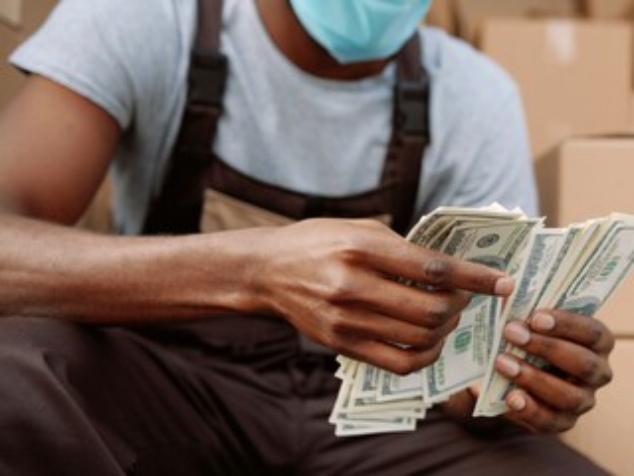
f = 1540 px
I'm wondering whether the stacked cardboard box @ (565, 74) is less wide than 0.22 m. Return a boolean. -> False
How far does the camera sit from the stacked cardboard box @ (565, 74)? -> 2.44 m
